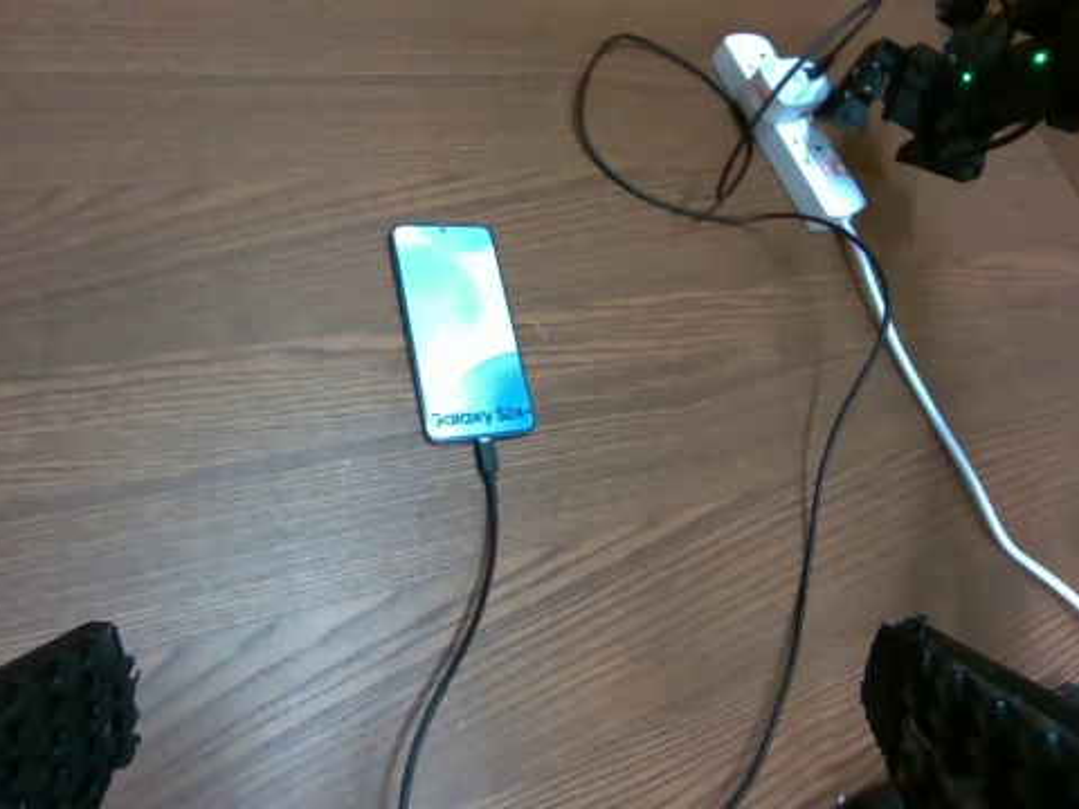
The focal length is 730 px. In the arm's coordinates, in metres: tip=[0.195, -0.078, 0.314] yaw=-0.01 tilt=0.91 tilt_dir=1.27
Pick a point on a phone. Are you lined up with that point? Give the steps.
Phone: at (473, 389)
Where the gripper would land if lowered vertically: (267, 702)
Error right in the image ~ 0.107 m
Error up in the image ~ 0.191 m
Image right, in the arm's axes = (cos(yaw), sin(yaw)) = (cos(-0.01), sin(-0.01)) = (1.000, -0.010)
Image up, in the arm's axes = (-sin(yaw), cos(yaw)) = (0.010, 1.000)
Move = error right * image right + error up * image up = 0.107 * (1.000, -0.010) + 0.191 * (0.010, 1.000) = (0.109, 0.190) m
Target = tip + move = (0.195, -0.078) + (0.109, 0.190) = (0.304, 0.112) m
Length of the move = sqrt(0.109**2 + 0.190**2) = 0.219 m
Lined up (within 0.02 m)? 0.219 >= 0.02, so no
